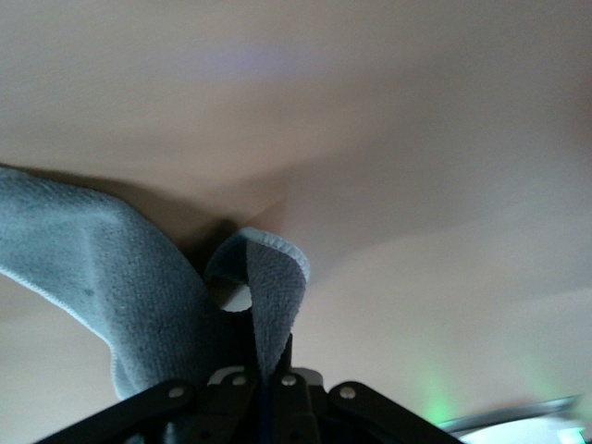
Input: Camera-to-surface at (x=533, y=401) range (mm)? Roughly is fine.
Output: That's 441 millimeters.
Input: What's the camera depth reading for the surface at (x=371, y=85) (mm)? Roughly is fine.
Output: Somewhere near 141 millimeters.
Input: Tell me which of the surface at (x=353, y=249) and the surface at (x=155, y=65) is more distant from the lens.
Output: The surface at (x=353, y=249) is deeper.
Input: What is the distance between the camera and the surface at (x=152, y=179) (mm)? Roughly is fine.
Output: Close to 159 millimeters.
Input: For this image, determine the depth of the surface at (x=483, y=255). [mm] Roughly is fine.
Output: That's 224 millimeters.
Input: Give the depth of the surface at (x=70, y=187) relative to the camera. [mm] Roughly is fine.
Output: Estimated at 155 millimeters.
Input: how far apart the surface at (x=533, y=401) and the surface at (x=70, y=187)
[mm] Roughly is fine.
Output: It's about 540 millimeters.
